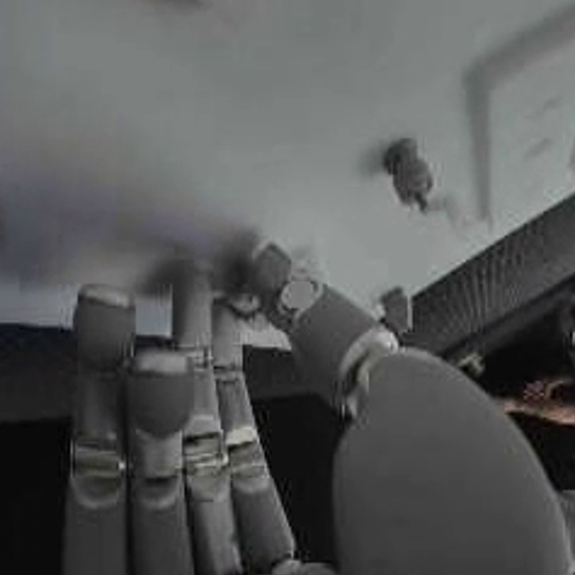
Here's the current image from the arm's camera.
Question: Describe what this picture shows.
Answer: A jointed robotic hand reaches over a pale surface with a small dark object lying on it, in a dim, mostly grey view.

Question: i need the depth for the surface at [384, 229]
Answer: 16.1 centimetres.

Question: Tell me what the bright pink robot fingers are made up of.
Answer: The robot fingers are grey, not bright pink, and are made up of jointed segments.

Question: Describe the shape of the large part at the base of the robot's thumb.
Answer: It is a broad, rounded oval shape.

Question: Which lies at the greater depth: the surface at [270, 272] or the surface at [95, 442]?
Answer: The surface at [270, 272].

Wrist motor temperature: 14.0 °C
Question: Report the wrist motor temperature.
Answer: The wrist motor temperature is 14.0 °C.

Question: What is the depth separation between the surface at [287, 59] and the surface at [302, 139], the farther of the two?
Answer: 2.3 centimetres.

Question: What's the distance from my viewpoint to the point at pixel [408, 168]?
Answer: 11.1 centimetres.

